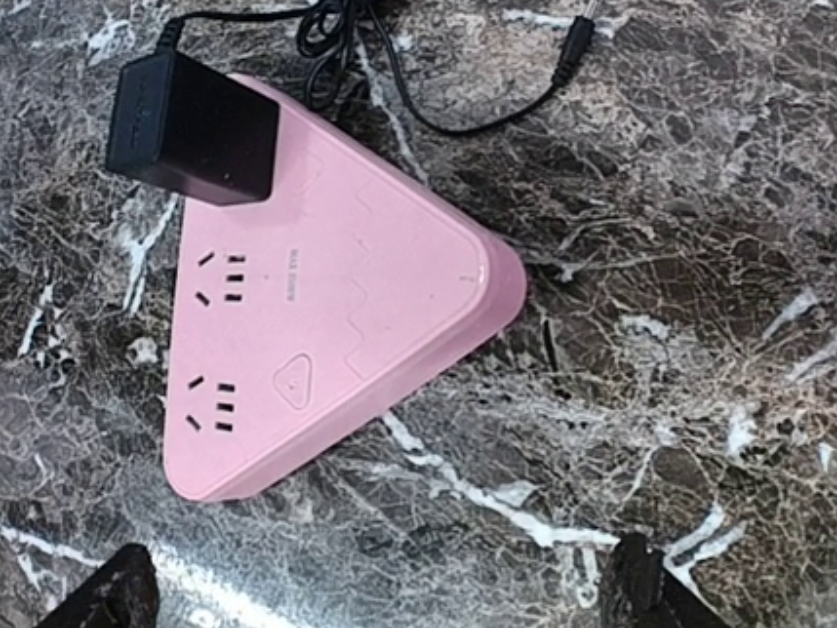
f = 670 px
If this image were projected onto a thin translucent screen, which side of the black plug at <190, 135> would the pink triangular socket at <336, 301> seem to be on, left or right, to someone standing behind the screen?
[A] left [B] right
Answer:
[A] left
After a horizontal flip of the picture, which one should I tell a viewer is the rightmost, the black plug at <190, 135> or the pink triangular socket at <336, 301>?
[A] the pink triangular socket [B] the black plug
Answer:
[B] the black plug
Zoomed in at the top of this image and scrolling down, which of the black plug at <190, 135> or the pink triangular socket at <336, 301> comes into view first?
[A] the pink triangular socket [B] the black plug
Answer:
[B] the black plug
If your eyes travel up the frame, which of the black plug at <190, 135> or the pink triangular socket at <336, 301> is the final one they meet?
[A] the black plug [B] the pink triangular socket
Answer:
[A] the black plug
